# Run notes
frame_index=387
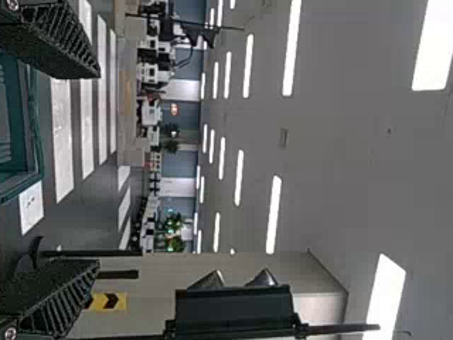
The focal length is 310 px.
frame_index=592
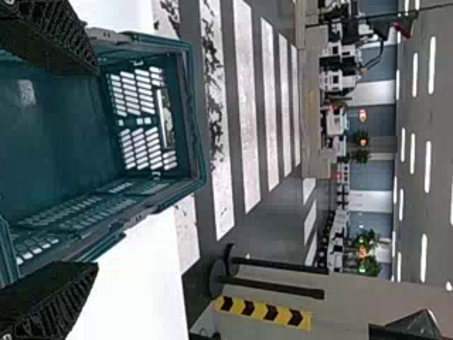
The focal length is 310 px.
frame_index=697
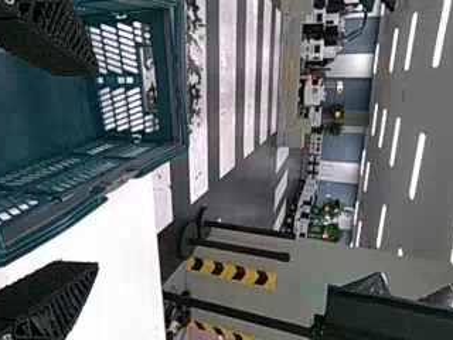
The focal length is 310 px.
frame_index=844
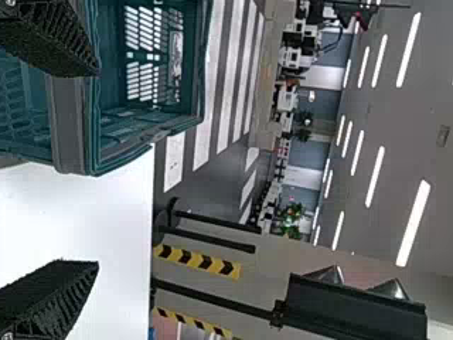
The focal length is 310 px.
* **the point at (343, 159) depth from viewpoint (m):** 10.43
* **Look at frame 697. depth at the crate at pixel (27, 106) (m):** 0.36
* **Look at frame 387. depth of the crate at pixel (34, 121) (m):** 0.45
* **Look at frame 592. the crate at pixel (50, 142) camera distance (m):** 0.38
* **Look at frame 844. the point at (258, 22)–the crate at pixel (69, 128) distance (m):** 5.83
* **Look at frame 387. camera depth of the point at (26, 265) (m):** 2.31
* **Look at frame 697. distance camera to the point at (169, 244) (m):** 2.41
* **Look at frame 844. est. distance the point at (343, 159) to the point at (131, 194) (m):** 10.61
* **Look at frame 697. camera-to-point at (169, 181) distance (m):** 2.30
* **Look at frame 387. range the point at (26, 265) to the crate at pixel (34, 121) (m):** 2.39
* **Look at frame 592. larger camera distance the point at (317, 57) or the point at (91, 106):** point at (317, 57)
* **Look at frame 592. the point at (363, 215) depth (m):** 14.08
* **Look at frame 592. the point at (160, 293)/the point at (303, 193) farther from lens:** point at (303, 193)
